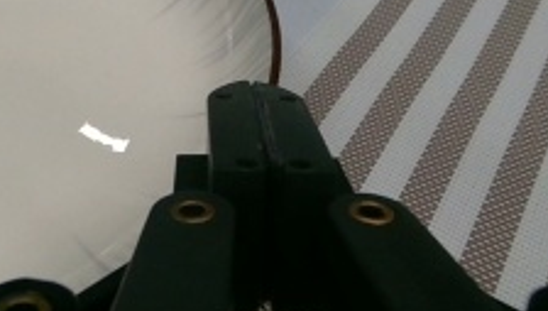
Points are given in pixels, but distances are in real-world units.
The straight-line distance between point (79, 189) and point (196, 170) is 8.0 cm.
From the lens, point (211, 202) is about 7.4 cm away.
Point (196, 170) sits 9.0 cm from the camera.
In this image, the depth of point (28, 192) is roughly 15.4 cm.
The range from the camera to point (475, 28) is 22.5 cm.
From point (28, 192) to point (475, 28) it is 18.3 cm.
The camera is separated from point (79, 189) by 15.6 cm.
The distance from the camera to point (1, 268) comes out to 13.5 cm.
